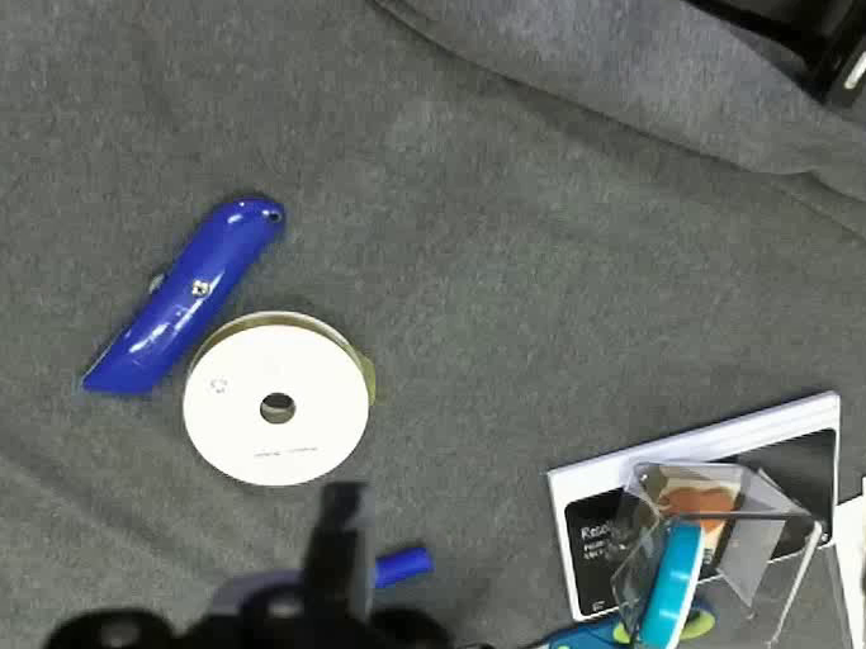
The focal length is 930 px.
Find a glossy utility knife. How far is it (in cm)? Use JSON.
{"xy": [239, 227], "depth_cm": 47.5}
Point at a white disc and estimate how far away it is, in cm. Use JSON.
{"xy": [273, 401], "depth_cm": 52.1}
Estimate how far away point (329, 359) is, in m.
0.508
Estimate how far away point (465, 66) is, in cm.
47.1
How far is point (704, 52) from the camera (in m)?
0.475
